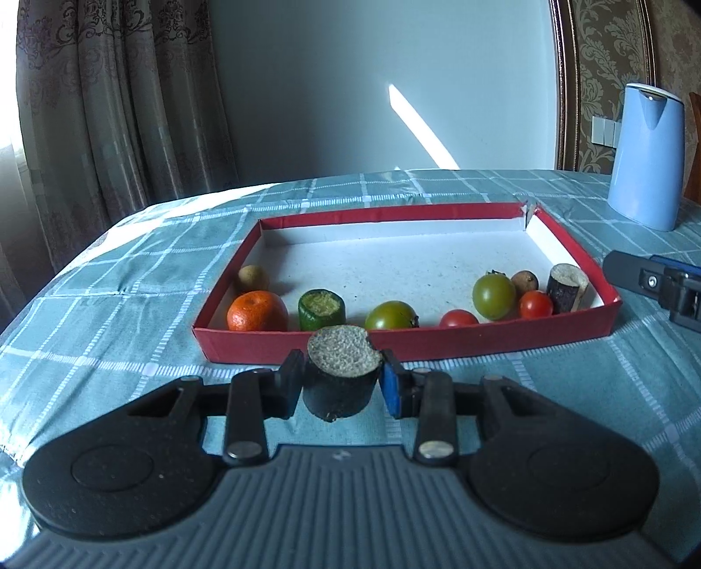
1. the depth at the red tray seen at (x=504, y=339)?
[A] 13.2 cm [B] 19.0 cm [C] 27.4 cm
[B]
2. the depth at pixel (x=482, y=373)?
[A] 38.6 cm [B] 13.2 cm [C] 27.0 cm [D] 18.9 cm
[D]
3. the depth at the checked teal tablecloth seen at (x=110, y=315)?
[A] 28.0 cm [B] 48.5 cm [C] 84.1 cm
[A]
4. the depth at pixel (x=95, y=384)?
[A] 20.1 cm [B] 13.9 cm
[A]
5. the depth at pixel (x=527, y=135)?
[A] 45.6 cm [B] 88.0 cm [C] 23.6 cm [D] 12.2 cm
[B]
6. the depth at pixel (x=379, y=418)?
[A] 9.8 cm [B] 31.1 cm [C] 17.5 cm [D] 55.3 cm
[C]
